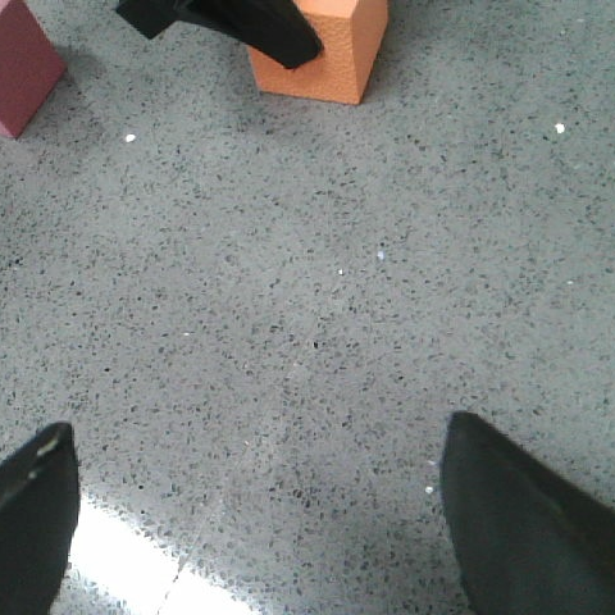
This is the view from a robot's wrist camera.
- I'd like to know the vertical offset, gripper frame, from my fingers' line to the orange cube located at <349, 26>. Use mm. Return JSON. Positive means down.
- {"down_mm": -84}
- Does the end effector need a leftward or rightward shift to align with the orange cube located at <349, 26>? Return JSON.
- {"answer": "right"}
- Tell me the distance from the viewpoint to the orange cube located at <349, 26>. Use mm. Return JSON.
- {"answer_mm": 304}
